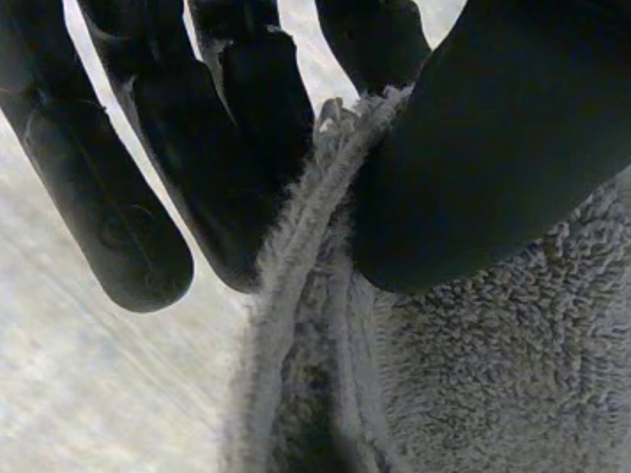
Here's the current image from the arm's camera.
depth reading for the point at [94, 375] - 68.2 centimetres
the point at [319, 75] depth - 88.6 centimetres
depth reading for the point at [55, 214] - 71.1 centimetres
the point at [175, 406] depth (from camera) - 70.4 centimetres
